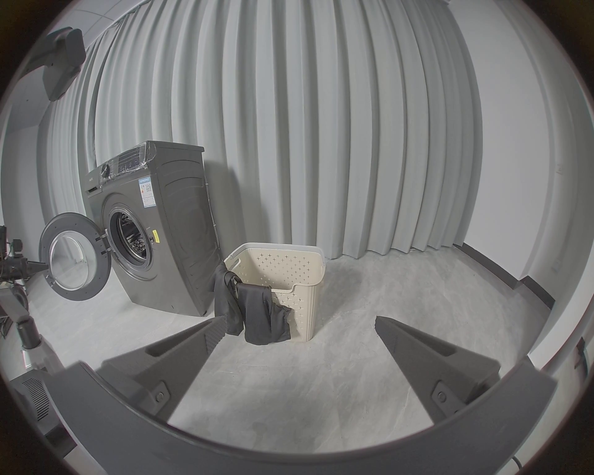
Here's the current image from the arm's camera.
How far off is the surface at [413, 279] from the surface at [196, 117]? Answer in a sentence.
The distance of the surface at [196, 117] from the surface at [413, 279] is about 72.3 inches.
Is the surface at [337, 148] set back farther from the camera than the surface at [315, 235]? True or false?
false
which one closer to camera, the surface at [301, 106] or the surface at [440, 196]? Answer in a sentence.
In the depth comparison of the surface at [301, 106] and the surface at [440, 196], the closer one is the surface at [301, 106].
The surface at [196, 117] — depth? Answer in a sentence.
Measured from the camera, the surface at [196, 117] is 31.8 inches away.
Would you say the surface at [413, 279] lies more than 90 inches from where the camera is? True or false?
false
